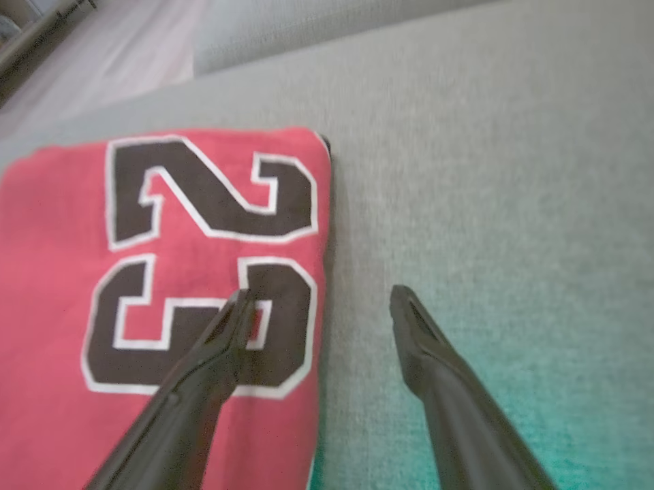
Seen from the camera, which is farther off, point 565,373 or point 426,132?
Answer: point 426,132
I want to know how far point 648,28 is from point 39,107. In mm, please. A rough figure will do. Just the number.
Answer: 2321
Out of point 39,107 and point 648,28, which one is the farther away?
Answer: point 39,107
